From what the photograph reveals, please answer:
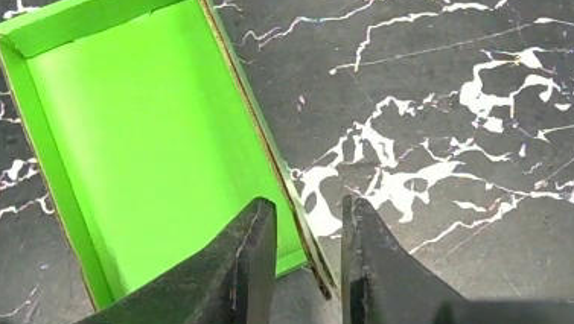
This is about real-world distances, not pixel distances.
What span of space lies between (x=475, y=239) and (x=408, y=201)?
30 millimetres

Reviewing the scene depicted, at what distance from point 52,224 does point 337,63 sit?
0.425 ft

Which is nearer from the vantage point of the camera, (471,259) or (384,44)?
(471,259)

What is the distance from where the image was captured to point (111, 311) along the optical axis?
0.086m

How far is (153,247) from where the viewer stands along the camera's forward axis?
0.258 m

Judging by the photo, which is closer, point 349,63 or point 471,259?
point 471,259

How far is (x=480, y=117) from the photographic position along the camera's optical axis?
0.266 meters

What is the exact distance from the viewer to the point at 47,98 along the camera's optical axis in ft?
0.898

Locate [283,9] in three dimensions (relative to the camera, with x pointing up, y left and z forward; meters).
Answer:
(0.065, 0.001, 0.281)

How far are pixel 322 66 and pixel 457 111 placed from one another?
59 mm

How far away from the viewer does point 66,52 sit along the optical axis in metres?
0.279

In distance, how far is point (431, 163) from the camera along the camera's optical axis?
0.862ft

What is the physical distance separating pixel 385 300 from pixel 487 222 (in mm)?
185

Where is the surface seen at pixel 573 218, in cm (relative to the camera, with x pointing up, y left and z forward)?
(-2.2, -11.4, 25.5)

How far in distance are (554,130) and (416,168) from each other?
60mm

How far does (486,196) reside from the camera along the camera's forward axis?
25.9 cm

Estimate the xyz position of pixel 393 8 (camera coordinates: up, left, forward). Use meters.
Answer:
(0.066, -0.046, 0.279)

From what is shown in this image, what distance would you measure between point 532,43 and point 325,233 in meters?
0.120

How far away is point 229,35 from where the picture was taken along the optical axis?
0.909 ft

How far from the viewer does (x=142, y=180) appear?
0.865 feet
